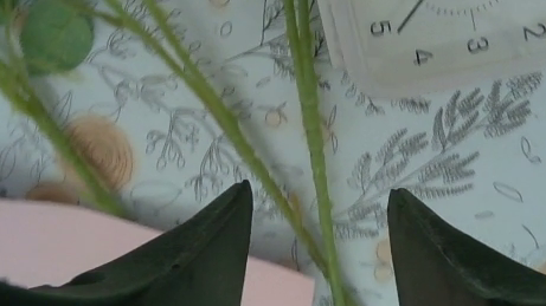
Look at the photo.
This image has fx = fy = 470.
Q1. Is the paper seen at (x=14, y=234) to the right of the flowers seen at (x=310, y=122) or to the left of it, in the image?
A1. left

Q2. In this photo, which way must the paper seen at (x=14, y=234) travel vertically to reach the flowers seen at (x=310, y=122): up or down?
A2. up

